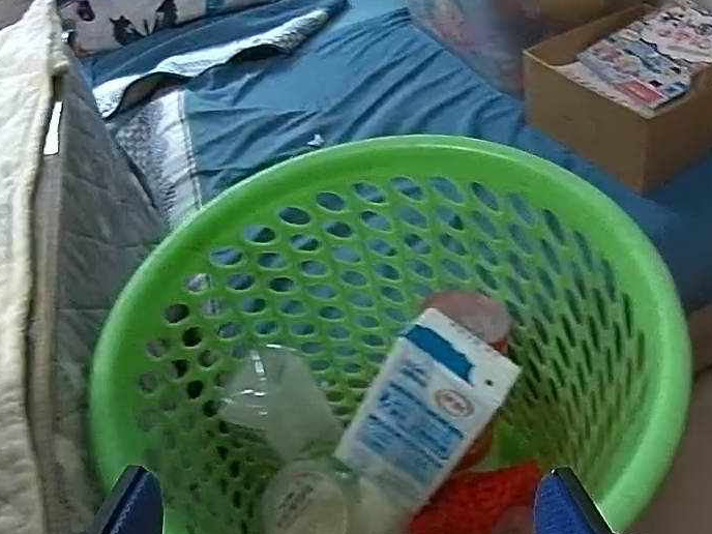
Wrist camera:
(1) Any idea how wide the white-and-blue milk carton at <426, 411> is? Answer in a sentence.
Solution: I'd estimate 6.5 centimeters.
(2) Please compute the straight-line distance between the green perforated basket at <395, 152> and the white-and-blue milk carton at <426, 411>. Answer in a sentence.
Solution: The distance is about 14.6 centimeters.
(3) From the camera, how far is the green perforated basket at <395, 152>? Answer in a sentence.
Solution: Its depth is about 35.6 centimeters.
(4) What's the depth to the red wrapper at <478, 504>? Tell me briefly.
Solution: About 36.8 centimeters from the camera.
